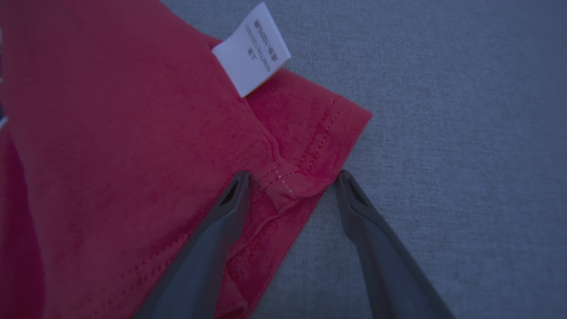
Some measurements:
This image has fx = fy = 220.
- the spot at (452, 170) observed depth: 10.5 centimeters
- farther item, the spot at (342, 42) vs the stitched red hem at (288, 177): the spot at (342, 42)
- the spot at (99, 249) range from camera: 8.2 centimeters
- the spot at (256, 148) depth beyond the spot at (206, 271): 3.8 centimeters
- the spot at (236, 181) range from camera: 9.2 centimeters
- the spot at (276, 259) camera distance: 8.5 centimeters
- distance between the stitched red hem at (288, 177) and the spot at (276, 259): 3.3 centimeters
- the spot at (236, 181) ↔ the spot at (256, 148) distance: 1.8 centimeters
